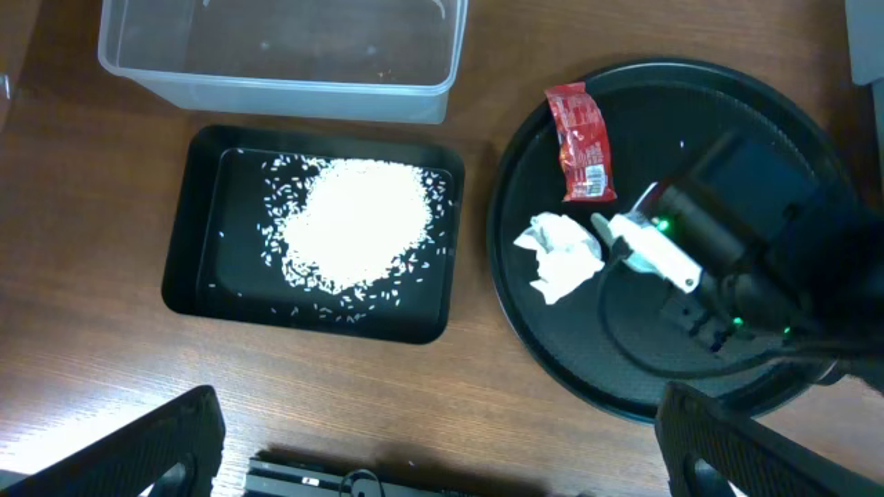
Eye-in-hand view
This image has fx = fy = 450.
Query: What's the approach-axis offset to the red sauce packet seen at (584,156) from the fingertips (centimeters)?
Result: 35.6 centimeters from the fingertips.
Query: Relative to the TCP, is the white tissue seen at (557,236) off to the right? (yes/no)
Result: Yes.
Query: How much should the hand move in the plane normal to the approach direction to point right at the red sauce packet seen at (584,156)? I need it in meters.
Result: It's 0.136 meters right and 0.038 meters down.
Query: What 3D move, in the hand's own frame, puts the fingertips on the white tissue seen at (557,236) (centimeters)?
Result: It's 10.8 centimeters right, 10.6 centimeters down and 32.0 centimeters forward in the gripper's frame.
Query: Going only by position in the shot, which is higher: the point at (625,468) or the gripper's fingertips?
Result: In the shot, the gripper's fingertips appear higher than the point at (625,468).
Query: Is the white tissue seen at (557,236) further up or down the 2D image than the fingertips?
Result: In the 2D image, the white tissue seen at (557,236) appears further up.
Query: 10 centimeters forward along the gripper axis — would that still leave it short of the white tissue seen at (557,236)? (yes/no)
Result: Yes.
